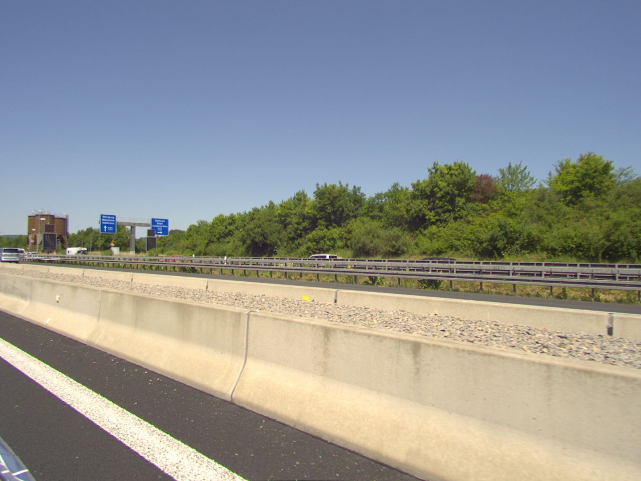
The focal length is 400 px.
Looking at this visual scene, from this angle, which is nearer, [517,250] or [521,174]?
[517,250]

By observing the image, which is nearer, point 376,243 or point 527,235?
point 527,235

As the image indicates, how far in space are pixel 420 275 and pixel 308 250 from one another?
4381 centimetres

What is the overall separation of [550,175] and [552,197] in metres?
3.49

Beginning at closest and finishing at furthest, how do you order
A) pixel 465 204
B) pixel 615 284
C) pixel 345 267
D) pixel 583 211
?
1. pixel 615 284
2. pixel 345 267
3. pixel 583 211
4. pixel 465 204

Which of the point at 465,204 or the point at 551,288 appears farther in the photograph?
the point at 465,204

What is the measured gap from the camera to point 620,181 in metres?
39.4

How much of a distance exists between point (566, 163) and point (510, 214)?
963cm

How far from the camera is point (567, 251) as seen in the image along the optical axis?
36695 millimetres

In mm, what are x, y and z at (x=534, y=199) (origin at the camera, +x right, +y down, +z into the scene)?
(23065, -4302, 44168)

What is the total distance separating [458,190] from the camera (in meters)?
47.8

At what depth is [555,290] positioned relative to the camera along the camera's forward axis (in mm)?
17680

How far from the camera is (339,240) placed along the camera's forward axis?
60.0 meters

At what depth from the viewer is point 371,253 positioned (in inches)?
2093

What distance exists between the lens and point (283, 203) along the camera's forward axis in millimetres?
77866

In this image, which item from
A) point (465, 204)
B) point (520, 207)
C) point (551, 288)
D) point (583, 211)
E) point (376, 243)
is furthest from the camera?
point (376, 243)

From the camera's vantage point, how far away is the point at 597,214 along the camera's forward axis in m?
37.4

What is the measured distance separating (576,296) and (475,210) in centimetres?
3137

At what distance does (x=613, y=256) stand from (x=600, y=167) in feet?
35.7

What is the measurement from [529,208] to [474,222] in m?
5.44

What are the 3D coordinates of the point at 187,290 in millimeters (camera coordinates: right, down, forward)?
(-2776, 1012, 8246)

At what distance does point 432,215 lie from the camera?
49.2m

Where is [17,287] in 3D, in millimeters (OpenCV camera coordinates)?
(-6933, 1052, 8867)
